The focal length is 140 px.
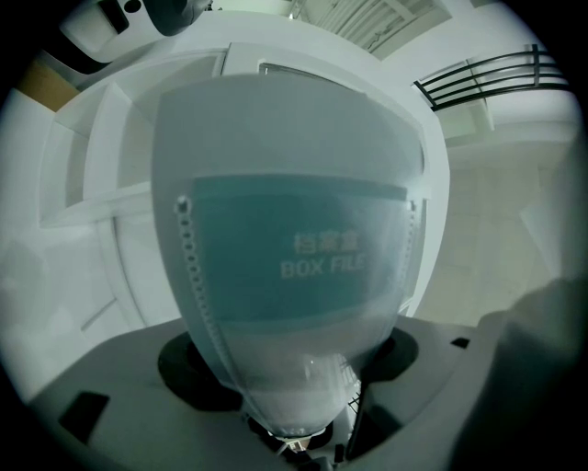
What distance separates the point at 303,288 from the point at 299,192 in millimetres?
35

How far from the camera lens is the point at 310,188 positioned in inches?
1.83

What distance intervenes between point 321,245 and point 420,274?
0.664m

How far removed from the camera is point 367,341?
6.5 centimetres

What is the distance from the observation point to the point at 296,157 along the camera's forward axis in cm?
4.3

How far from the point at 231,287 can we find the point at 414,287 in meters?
0.697

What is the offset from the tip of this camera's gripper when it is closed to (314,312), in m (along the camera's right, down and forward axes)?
(0.001, -0.022, -0.055)

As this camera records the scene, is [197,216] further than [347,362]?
No

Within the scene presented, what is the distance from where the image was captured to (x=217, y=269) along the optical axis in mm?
46

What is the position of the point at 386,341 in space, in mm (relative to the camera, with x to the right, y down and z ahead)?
(58, 66, 65)

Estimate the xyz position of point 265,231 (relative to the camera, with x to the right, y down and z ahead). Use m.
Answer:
(-0.009, -0.002, 0.046)

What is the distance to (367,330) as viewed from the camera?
63 millimetres

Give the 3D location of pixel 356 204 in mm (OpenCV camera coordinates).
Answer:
(24, -13, 50)

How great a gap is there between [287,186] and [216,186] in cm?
2.4

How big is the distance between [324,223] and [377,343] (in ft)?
0.273

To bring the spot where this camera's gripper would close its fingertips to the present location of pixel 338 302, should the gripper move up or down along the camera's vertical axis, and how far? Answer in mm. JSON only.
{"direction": "up", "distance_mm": 25}

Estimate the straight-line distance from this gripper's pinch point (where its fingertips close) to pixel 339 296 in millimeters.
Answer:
63

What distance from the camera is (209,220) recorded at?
43mm

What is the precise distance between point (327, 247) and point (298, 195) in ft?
0.071

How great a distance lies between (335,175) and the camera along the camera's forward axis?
47 mm

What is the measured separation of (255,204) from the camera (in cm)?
4.4

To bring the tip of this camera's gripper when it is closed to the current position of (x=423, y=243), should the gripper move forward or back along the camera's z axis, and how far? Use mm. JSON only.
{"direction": "forward", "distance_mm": 320}

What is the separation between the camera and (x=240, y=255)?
0.150 feet
